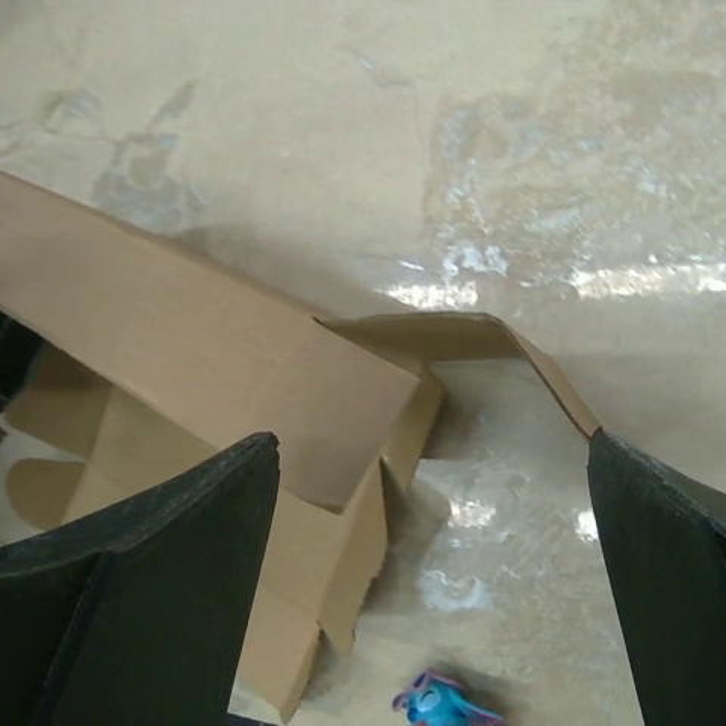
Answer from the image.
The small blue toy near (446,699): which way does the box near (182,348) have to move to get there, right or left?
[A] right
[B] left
[A]

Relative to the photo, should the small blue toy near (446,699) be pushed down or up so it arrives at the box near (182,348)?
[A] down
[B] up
[B]

